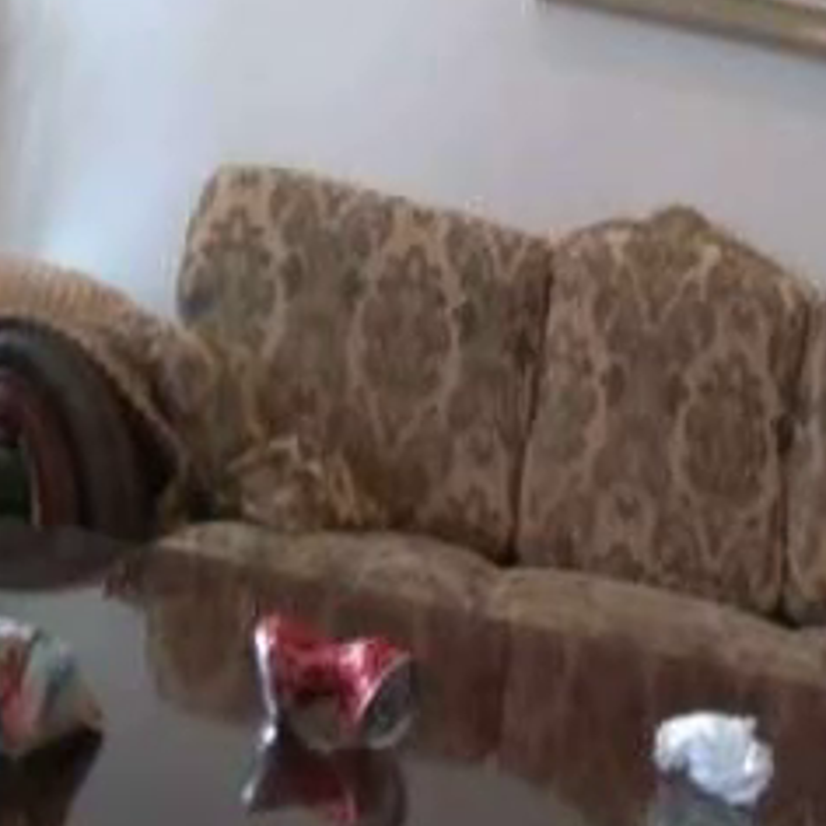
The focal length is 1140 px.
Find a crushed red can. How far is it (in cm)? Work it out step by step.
Position in the image: (344, 694)
Edges: (259, 673), (416, 710)
Size in the image = √((416 - 259)² + (710 - 673)²) = 161 px
True size ≈ 10.6 cm
Distance from the camera = focal length · true size / size in the image = 1140 · 10.6 / 161 = 75.1 cm
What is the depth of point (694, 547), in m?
2.212
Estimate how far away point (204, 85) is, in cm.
257.9
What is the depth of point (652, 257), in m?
2.317
